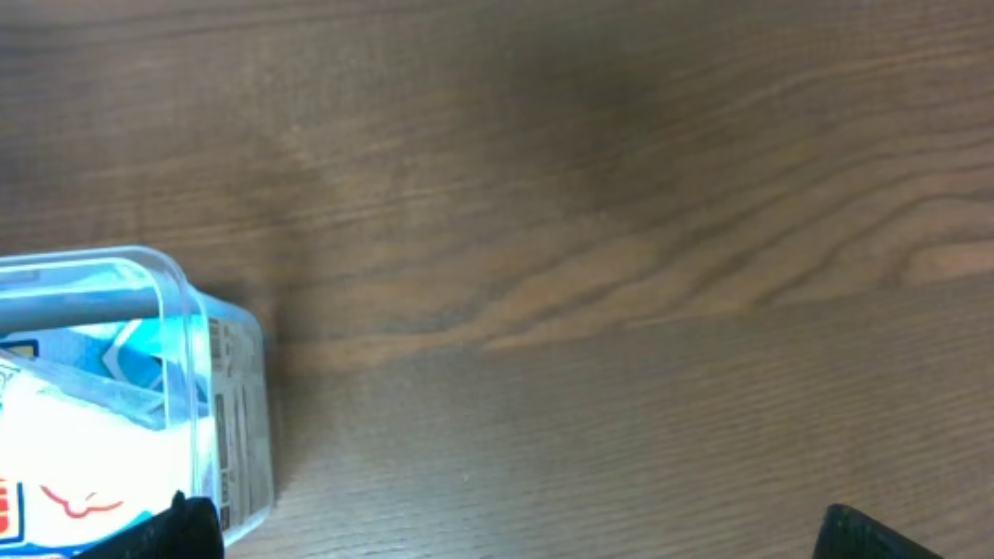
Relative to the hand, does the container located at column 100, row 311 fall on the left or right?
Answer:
The container? left.
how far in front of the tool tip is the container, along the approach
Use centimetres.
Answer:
Looks like 17.8 centimeters.
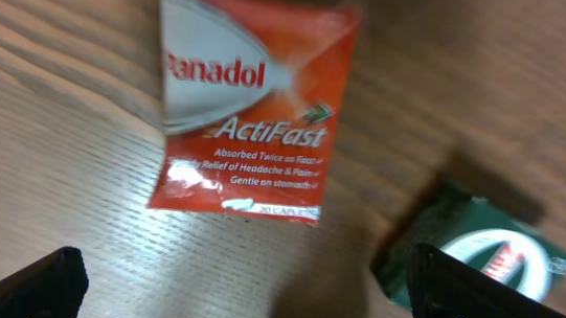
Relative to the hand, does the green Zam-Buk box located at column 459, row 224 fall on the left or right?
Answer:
The green Zam-Buk box? right.
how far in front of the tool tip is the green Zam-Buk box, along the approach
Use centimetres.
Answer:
Looks like 5.1 centimeters.
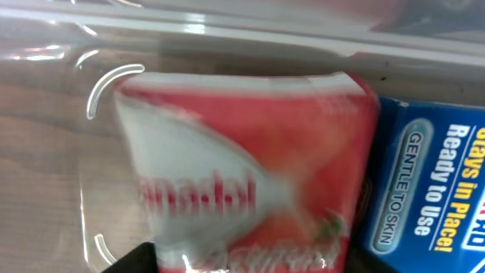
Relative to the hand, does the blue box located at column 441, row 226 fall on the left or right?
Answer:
The blue box located at column 441, row 226? right.
